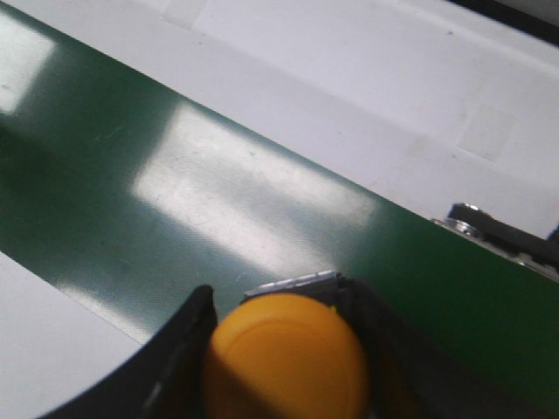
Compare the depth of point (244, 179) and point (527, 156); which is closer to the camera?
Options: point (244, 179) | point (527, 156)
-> point (244, 179)
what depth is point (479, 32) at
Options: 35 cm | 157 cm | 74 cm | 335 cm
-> 35 cm
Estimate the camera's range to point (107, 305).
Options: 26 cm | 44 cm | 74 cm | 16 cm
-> 26 cm
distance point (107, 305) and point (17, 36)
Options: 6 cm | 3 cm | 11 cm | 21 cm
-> 21 cm
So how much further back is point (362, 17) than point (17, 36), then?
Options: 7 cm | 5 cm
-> 5 cm
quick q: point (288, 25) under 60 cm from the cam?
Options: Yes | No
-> Yes
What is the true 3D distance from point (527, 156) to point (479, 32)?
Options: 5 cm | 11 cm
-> 11 cm
